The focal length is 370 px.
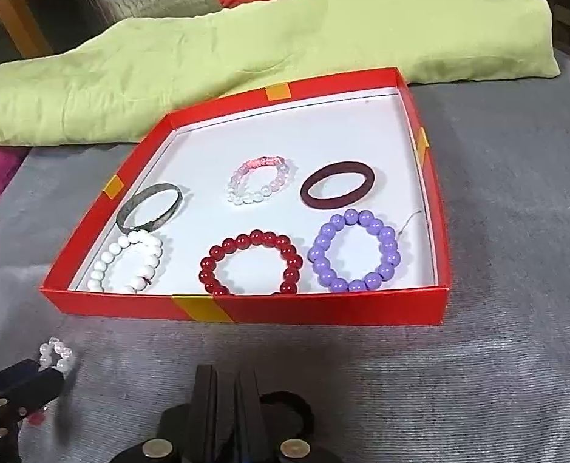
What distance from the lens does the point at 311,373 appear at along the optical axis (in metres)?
0.167

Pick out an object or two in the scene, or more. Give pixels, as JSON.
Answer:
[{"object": "black hair tie", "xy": [303, 411]}]

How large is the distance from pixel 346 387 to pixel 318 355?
2.2cm

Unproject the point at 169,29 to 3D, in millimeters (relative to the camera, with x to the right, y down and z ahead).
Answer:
(-181, -358, 558)

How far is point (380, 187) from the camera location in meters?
0.249

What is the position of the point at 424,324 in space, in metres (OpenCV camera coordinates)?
(0.070, 0.043, 0.171)

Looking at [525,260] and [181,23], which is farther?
[181,23]

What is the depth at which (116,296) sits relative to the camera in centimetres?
20.0

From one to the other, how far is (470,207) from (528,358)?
109 mm

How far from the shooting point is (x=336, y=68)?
369mm

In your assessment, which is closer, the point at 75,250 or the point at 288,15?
the point at 75,250

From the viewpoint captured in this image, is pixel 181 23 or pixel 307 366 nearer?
pixel 307 366

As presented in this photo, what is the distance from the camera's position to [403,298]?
159 mm

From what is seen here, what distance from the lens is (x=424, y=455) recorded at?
0.126 m

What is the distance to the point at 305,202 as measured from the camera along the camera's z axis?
25.0 centimetres

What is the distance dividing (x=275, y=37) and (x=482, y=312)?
0.368 m

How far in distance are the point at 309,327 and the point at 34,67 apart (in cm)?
59.5

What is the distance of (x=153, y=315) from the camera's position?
8.24 inches
